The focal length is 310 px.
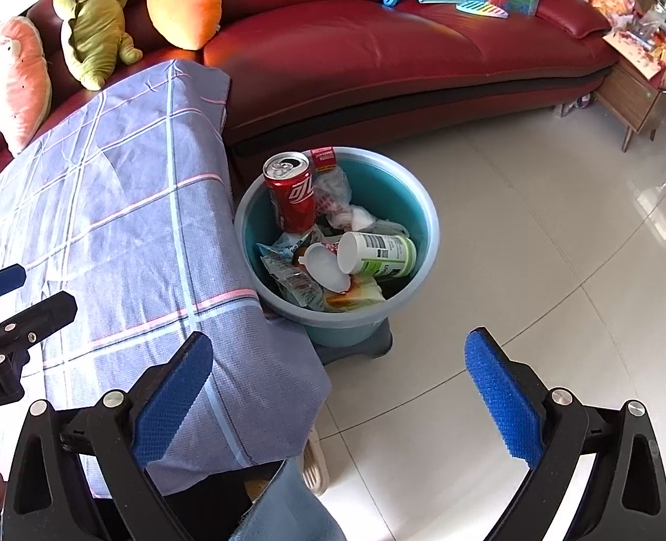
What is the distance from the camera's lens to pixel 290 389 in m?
0.225

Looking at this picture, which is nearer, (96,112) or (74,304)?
(74,304)

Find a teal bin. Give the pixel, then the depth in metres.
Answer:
(420, 220), 0.361 metres

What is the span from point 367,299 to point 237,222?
0.172m

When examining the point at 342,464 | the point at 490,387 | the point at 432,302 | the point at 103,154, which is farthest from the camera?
the point at 432,302

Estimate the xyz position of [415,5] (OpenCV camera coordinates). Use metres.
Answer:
(0.291, -0.927, 0.770)

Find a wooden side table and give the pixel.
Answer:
[642,83]

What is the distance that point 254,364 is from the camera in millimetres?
221

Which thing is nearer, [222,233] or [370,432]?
[222,233]

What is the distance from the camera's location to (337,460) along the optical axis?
0.597m

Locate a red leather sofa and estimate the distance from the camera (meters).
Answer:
(369, 48), 0.565 meters

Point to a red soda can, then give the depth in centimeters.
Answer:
[291, 192], 34.1 centimeters

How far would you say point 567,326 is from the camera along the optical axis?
2.196 feet

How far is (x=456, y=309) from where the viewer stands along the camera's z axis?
727mm

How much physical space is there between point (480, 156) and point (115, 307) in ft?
3.598

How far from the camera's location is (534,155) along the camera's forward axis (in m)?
0.950

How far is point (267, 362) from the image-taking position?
0.738 ft

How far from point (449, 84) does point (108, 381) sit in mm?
896

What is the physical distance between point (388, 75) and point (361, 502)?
96.3 cm

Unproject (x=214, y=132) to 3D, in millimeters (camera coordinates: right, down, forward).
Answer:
(-176, -200, 402)

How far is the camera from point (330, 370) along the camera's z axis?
69.2cm
